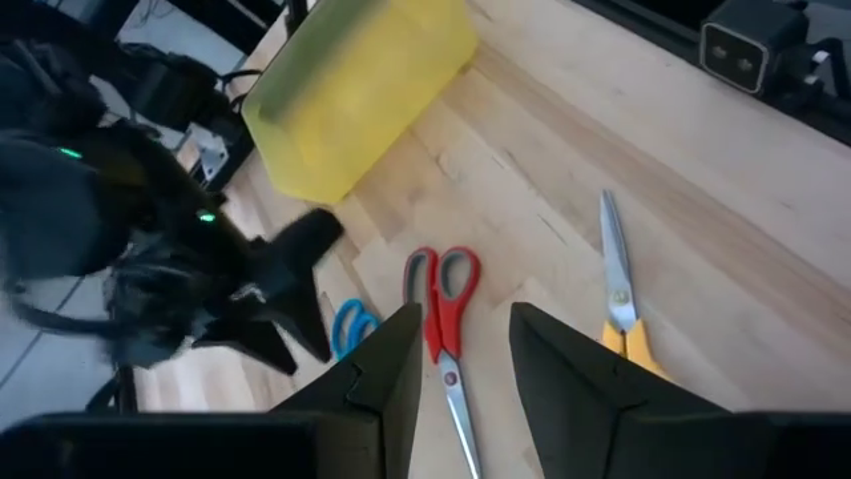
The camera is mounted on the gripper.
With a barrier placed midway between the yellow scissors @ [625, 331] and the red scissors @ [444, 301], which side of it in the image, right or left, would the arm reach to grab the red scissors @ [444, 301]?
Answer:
left
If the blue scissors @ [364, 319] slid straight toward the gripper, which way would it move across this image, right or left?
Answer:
right
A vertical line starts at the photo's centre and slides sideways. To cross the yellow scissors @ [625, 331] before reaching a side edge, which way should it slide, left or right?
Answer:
right
